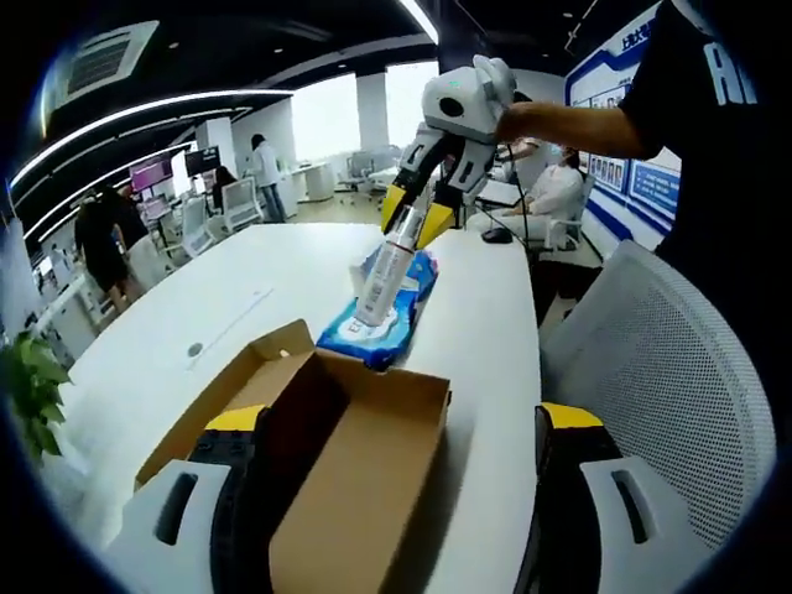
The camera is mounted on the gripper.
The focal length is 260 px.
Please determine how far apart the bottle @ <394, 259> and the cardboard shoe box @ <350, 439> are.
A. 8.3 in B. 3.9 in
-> A
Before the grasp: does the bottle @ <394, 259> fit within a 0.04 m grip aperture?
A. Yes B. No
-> A
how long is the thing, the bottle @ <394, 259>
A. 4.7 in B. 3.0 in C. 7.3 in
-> A
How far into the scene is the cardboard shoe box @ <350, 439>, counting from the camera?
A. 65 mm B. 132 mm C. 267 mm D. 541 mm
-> C
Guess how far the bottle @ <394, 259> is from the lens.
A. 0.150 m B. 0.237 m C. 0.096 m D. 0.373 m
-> B
